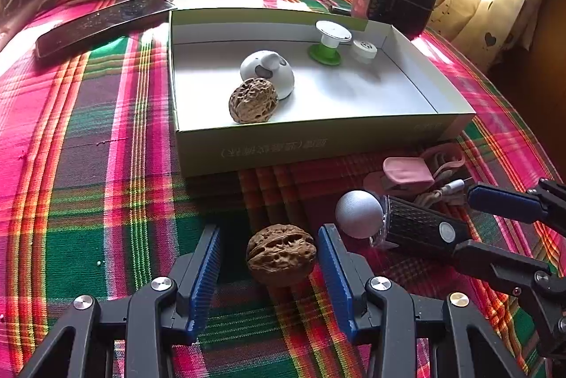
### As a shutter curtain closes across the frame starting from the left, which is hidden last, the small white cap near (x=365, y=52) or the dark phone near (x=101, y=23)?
the small white cap

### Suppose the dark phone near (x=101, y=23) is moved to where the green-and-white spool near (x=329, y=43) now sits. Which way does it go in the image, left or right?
right

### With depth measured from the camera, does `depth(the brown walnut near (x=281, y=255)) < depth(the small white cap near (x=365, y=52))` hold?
yes

